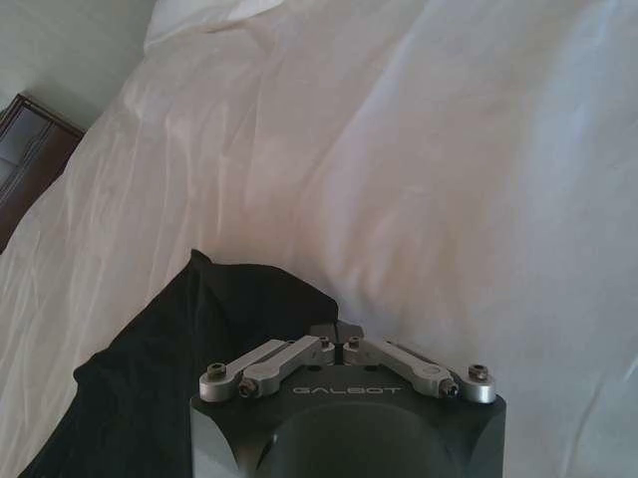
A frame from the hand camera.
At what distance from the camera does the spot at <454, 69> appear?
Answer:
26.4 cm
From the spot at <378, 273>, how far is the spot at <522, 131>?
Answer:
11.0 cm
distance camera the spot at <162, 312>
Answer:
35.7 cm
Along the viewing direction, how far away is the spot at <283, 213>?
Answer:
31.1 cm
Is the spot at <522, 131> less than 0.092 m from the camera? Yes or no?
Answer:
No
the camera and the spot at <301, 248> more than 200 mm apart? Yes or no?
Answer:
Yes
